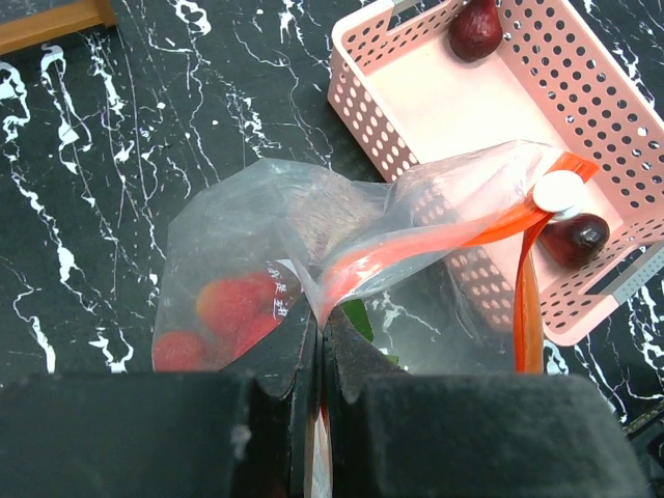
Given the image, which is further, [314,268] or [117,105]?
[117,105]

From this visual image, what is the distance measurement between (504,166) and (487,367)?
261 mm

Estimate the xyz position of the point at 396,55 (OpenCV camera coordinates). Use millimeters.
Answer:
(71, -192, 396)

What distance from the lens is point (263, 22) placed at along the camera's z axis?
388 mm

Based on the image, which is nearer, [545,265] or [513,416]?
[513,416]

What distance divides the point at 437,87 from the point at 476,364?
26.8 cm

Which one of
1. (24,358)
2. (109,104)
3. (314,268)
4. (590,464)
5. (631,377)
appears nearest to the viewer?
(590,464)

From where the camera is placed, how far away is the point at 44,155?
0.331 metres

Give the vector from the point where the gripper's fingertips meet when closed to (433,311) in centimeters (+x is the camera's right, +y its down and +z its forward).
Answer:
(9.8, 3.4, 21.1)

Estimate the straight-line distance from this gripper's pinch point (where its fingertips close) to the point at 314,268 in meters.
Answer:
0.022

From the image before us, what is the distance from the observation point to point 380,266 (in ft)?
0.409

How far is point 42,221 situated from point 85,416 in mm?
357

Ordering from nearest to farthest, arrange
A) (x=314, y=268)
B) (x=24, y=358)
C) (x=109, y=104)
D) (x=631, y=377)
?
1. (x=314, y=268)
2. (x=24, y=358)
3. (x=109, y=104)
4. (x=631, y=377)

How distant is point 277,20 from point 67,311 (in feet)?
1.054

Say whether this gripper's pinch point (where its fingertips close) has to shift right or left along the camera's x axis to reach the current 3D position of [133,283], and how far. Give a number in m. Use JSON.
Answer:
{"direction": "left", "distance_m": 0.151}

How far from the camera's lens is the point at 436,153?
38.8 centimetres

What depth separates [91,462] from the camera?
0.096ft

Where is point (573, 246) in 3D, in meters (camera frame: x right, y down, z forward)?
(0.219, -0.005, 0.355)

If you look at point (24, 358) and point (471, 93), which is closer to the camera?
point (24, 358)

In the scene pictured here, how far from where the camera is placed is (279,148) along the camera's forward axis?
1.199ft

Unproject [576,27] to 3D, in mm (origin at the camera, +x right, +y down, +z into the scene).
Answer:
(220, -196, 351)

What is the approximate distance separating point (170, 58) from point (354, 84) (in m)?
0.177

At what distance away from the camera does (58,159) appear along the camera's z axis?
33.2 cm

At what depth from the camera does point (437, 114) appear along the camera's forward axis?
397mm

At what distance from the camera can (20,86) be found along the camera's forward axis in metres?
0.338

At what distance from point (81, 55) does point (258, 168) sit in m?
0.185

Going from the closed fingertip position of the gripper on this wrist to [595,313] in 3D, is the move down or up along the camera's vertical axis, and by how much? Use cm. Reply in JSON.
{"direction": "down", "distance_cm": 2.6}
